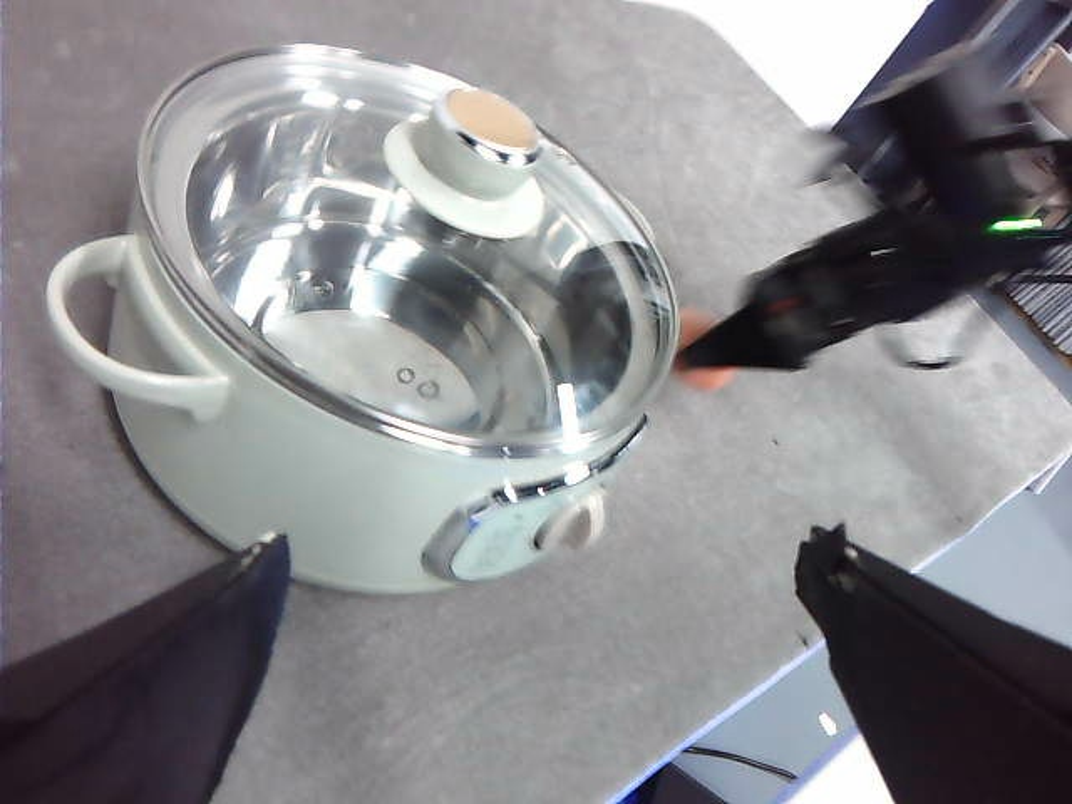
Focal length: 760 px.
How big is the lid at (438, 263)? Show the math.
Real size ≈ 23.6 cm
Opposite edges: (141, 145), (672, 357)
Size in pixels = √((672 - 141)² + (357 - 145)²) = 572 px
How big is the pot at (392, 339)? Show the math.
Real size ≈ 21.3 cm
Opposite edges: (132, 214), (630, 444)
Size in pixels = √((630 - 132)² + (444 - 214)²) = 549 px
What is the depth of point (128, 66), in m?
0.513
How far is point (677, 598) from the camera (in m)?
0.452
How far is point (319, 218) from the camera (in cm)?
39.6
